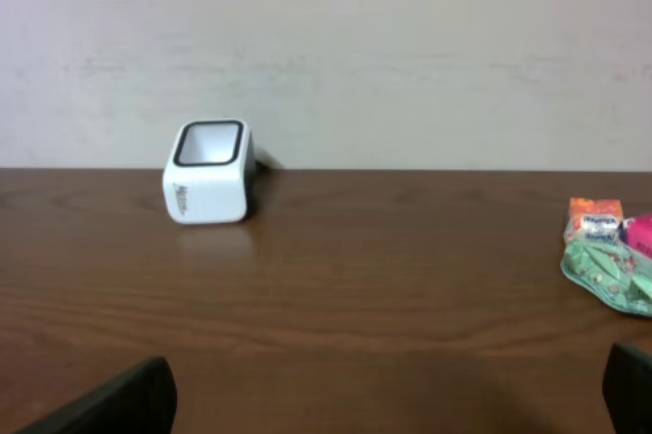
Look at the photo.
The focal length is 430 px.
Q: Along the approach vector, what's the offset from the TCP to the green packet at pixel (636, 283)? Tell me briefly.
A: Roughly 8.3 inches.
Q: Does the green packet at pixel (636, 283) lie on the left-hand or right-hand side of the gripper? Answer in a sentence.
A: Pretty sure it's right.
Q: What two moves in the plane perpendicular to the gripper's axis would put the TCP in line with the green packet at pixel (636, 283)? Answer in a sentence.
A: Move 7.7 inches right and 3.9 inches down.
